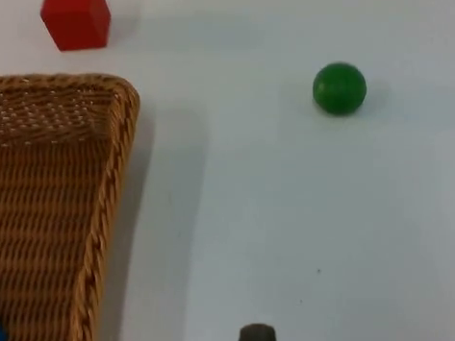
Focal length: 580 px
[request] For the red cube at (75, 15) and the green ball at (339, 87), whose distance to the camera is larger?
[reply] The red cube
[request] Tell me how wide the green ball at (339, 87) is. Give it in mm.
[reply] 42mm
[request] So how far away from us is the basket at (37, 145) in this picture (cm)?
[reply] 50.6cm
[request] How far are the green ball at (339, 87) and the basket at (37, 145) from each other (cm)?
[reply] 26.0cm
